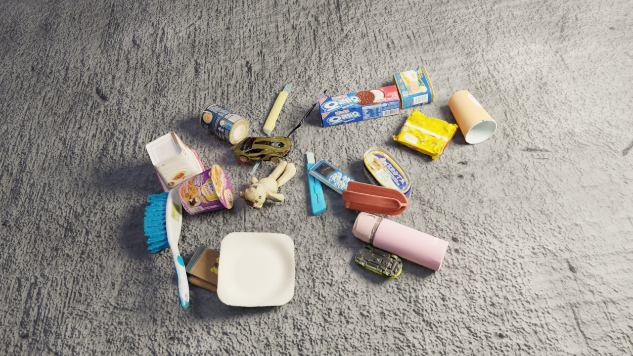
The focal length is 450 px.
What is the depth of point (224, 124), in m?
1.163
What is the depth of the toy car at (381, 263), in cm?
96.7
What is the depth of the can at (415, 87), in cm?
118.5
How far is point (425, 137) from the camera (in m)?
1.091
